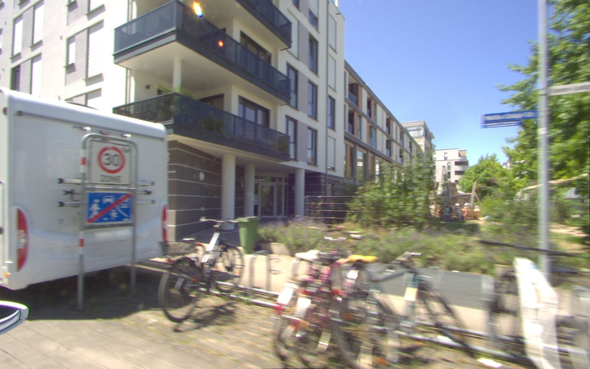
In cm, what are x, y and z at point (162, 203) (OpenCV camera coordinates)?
(-244, 23, 555)

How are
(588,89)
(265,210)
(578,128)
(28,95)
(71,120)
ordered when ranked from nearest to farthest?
(28,95), (71,120), (588,89), (578,128), (265,210)

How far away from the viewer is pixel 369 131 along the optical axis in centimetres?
3238

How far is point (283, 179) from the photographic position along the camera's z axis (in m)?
20.9

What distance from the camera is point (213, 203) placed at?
13.5 m

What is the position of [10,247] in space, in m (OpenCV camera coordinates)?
(-3.47, 0.68, 3.68)

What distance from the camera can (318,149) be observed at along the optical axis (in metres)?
19.6

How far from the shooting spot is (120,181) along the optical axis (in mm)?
4396

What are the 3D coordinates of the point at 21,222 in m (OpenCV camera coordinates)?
(-3.40, 0.38, 3.74)

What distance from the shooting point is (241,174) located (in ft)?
58.3

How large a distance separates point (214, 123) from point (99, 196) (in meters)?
9.02

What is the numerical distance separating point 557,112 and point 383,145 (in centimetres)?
3026

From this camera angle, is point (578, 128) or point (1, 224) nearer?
point (1, 224)

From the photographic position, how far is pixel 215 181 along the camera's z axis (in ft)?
44.9

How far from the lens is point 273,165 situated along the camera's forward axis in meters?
16.5

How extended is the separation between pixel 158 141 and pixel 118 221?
1732mm

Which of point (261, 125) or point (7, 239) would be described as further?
point (261, 125)

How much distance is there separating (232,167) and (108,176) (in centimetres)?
883

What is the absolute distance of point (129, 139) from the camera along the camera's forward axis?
4.86 meters

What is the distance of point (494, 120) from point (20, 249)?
763 centimetres

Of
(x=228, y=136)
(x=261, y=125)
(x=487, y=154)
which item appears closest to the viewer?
(x=228, y=136)

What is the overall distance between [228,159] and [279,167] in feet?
16.2

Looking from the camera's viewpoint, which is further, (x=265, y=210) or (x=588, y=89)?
(x=265, y=210)
